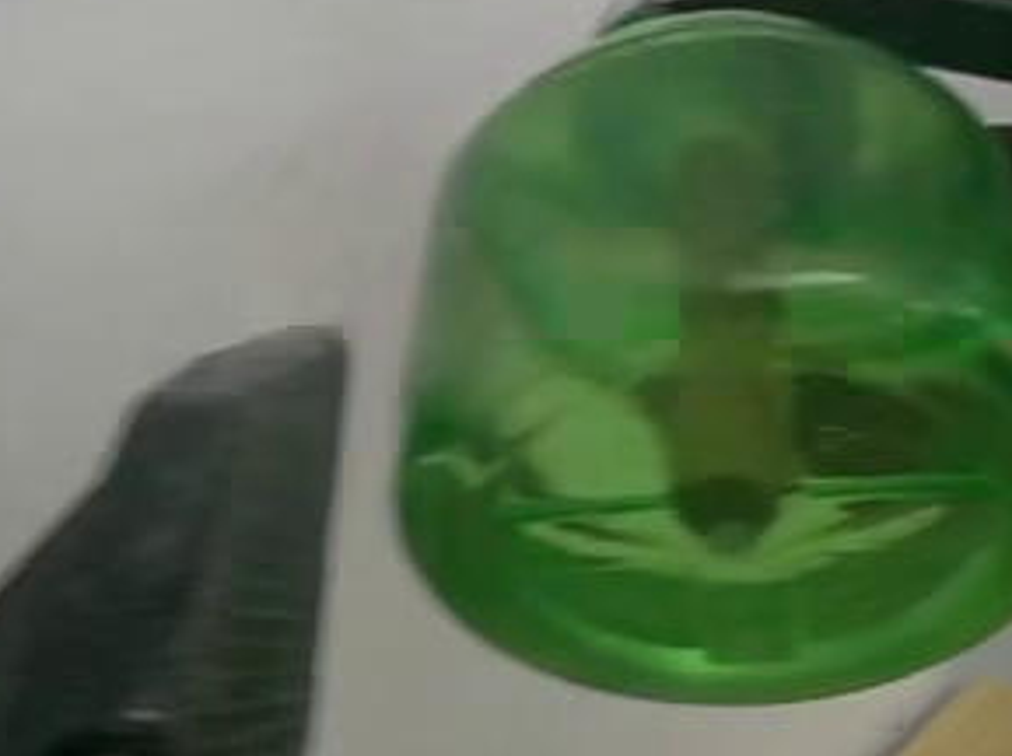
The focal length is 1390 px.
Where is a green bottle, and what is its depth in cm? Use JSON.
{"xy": [751, 442], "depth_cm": 8.3}
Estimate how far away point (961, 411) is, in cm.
8.2
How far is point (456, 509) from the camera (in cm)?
8.5
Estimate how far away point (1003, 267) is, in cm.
8.5
